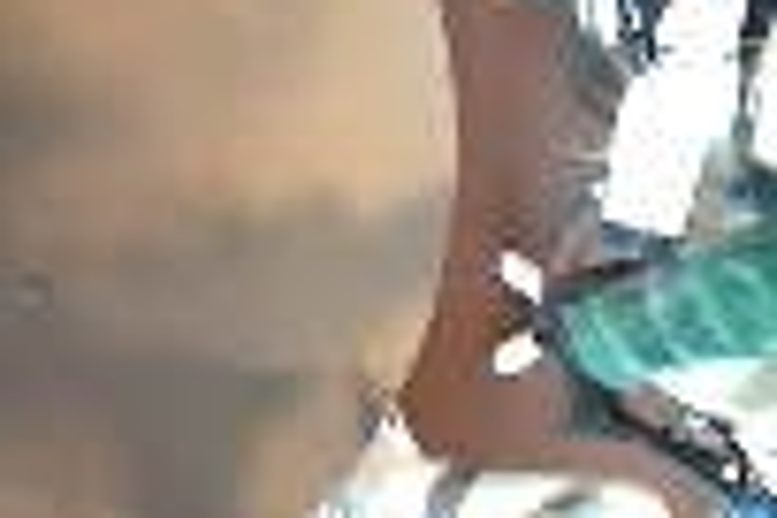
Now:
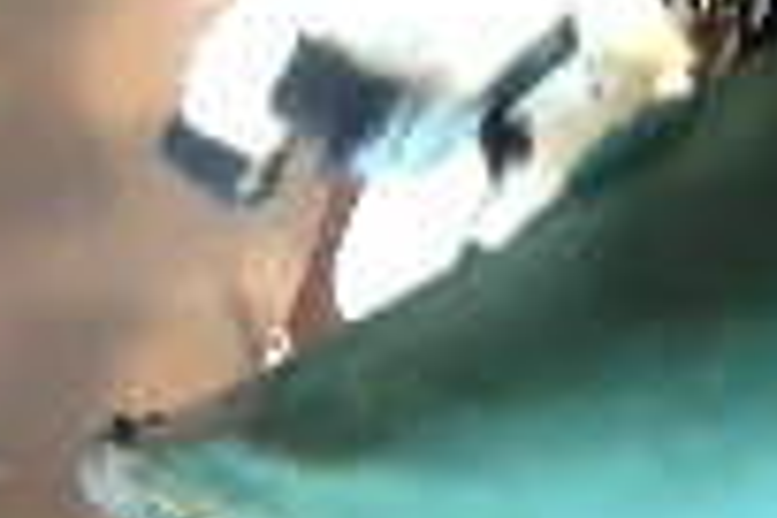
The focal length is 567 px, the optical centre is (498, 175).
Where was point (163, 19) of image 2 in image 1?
[297, 109]
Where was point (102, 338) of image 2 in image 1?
[231, 409]
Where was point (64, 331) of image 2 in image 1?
[193, 398]
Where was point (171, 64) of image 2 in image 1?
[307, 155]
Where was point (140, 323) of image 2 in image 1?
[269, 398]
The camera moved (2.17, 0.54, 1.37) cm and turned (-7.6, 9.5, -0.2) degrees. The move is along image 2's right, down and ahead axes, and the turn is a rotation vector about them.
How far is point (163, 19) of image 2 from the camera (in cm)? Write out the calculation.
Same point in image 1: (297, 109)
Lens distortion: too large to triangulate
Depth by eye ≈ 42.1 cm
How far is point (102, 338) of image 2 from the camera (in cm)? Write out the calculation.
Same point in image 1: (231, 409)
Lens distortion: too large to triangulate
Depth by eye ≈ 35.2 cm
